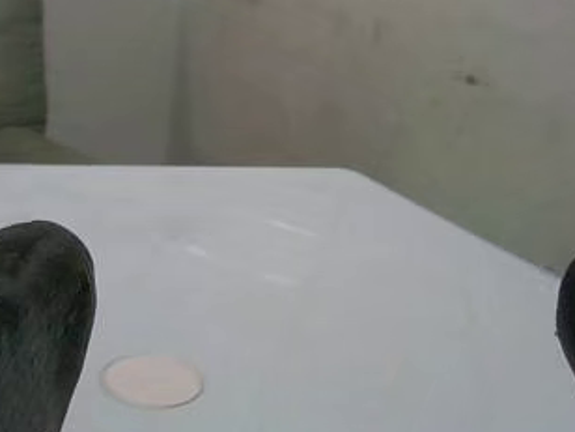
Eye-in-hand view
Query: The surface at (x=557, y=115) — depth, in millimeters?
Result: ~888 millimeters.
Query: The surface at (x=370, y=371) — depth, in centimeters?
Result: ~43.4 centimeters.
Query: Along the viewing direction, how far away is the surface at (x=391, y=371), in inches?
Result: ~17.2 inches.
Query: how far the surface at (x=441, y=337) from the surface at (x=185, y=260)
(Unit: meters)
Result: ~0.189 meters.
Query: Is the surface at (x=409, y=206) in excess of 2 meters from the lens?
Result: No.
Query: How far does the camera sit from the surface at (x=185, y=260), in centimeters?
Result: ~55.2 centimeters.
